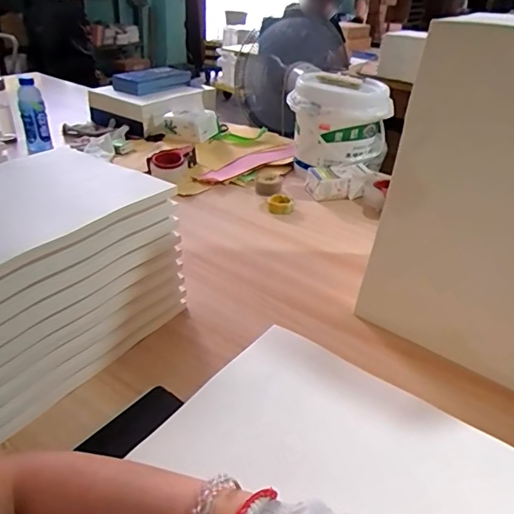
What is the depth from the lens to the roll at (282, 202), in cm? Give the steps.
Opposite edges: (267, 204), (293, 204)
Physical span across the view: about 6.6 cm
Span in the image = 293 - 267 = 26 px
Focal length: about 450 px
Distance from the camera = focal length * physical span / span in the image = 450 * 6.6 / 26 = 114.2 cm
